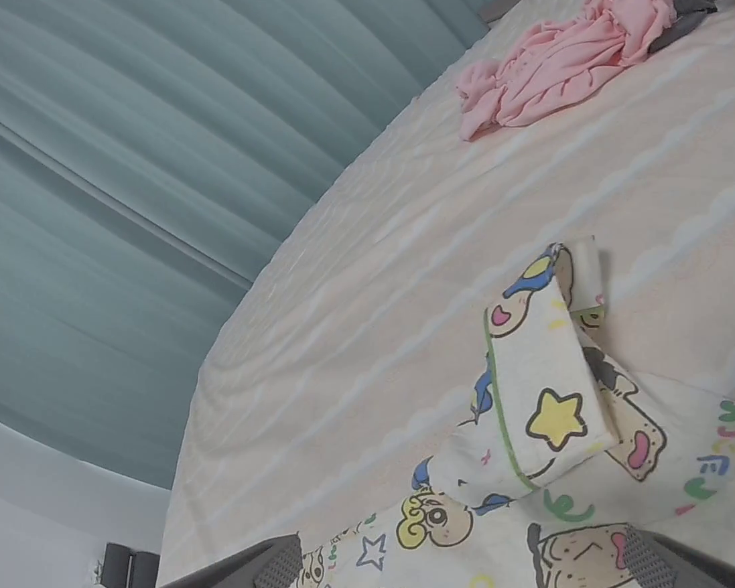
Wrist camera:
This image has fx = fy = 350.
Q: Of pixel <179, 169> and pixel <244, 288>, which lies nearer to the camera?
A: pixel <179, 169>
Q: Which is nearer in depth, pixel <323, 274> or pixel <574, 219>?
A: pixel <574, 219>
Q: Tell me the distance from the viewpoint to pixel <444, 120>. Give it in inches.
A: 22.3 inches
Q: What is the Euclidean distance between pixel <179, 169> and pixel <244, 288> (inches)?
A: 20.2 inches
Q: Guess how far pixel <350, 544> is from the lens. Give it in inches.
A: 8.1 inches
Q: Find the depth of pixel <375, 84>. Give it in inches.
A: 45.0 inches
